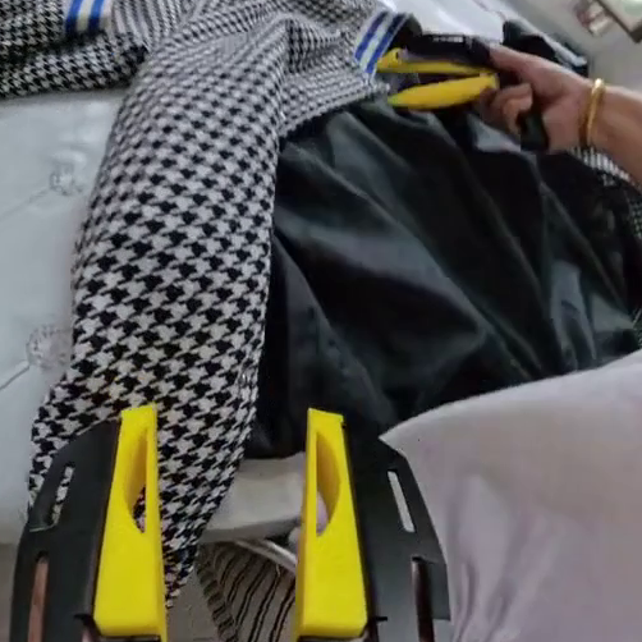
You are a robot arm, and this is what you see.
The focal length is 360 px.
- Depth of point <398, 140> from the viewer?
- 36.5 cm
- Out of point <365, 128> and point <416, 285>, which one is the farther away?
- Point <365, 128>
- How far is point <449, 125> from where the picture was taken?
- 41.5 cm
